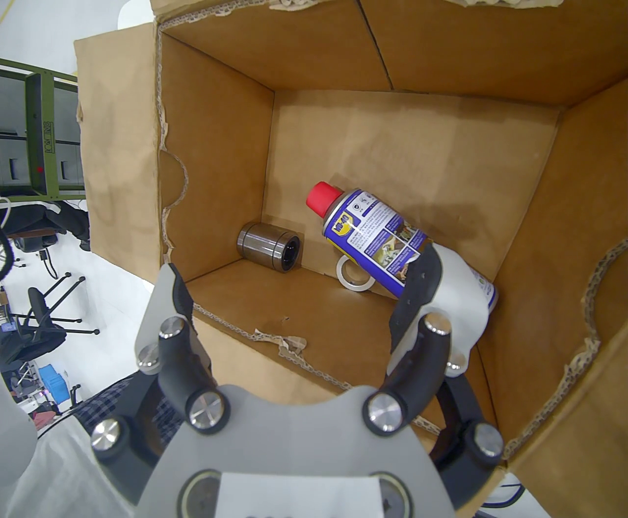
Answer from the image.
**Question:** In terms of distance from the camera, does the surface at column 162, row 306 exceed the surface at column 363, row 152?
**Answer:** no

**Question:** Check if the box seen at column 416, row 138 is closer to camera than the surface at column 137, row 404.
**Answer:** no

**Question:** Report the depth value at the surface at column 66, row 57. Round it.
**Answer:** around 1.60 meters

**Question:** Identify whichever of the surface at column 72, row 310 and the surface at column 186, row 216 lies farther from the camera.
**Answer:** the surface at column 72, row 310

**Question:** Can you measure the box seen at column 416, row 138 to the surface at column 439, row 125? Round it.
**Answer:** around 0.02 meters

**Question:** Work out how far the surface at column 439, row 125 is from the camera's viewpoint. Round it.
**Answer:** around 0.21 meters

